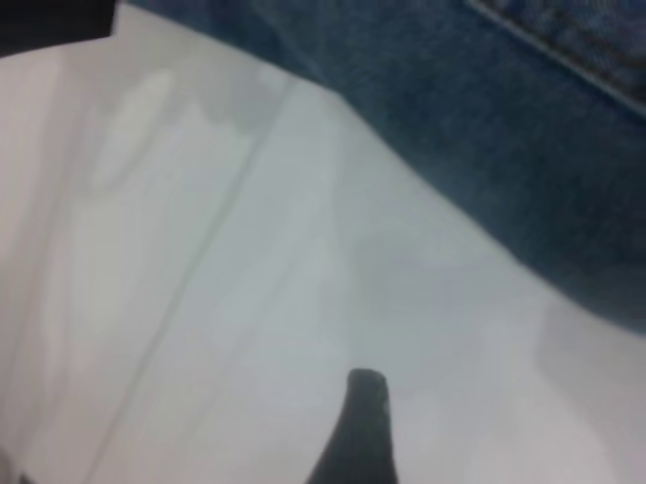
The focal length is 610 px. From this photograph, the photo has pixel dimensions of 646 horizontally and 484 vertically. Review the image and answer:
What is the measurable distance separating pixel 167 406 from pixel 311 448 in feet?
0.34

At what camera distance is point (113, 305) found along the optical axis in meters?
0.37

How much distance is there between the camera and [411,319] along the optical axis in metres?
0.23

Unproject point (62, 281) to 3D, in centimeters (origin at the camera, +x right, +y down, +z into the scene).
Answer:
(-16.8, 2.3, 40.6)

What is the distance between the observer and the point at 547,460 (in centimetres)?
20.0

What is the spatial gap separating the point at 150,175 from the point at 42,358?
0.583 feet

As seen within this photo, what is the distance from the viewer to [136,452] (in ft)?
1.18

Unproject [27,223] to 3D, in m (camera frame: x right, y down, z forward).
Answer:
(-0.202, -0.017, 0.431)

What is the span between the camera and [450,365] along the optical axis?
224mm

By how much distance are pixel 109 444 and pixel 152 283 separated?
0.11m

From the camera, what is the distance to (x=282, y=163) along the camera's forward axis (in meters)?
0.27

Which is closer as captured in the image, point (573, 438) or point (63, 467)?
point (573, 438)

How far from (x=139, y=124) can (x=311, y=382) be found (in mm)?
174

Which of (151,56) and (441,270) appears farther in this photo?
(151,56)

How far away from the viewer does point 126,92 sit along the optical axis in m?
0.35

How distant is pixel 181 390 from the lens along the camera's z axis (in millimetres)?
329

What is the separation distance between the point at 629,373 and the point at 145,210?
0.826ft

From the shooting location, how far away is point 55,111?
397 mm

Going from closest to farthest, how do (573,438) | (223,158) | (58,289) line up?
(573,438) < (223,158) < (58,289)

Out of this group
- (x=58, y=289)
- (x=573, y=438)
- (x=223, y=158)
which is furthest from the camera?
(x=58, y=289)

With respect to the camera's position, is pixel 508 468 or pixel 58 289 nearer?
pixel 508 468

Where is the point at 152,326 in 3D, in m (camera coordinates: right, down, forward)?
(-0.092, 0.044, 0.344)

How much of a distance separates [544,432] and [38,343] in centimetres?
35.2
